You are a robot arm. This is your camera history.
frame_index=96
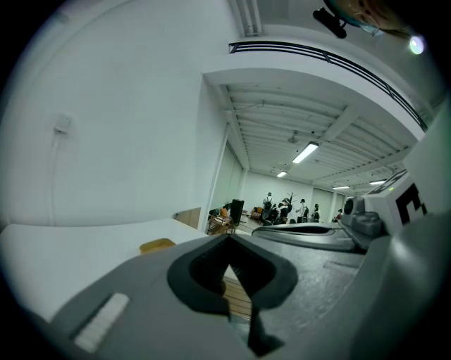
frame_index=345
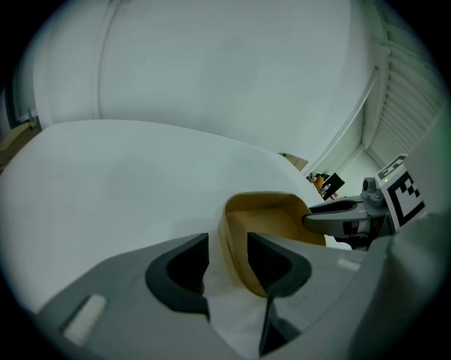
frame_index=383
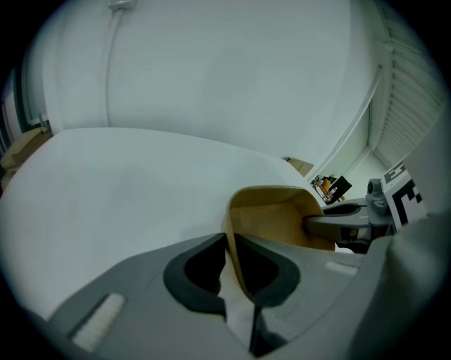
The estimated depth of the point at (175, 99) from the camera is 0.31 m.
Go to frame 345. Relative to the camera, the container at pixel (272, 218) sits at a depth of 0.14 m.
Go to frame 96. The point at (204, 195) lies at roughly 1.68 m from the camera.
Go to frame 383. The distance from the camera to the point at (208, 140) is 0.37 m.
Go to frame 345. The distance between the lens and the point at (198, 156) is 0.24 m.
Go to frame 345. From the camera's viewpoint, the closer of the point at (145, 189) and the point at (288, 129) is the point at (145, 189).
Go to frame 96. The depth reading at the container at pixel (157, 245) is 0.41 m.
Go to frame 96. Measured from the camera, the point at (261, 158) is 3.61 m away.
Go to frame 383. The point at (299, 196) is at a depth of 0.15 m.
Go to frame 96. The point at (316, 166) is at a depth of 2.78 m.
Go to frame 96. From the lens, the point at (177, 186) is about 1.06 m away.
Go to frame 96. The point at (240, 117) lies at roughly 1.87 m from the camera.
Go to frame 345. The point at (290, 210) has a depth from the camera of 0.15 m.
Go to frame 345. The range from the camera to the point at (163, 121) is 0.35 m.
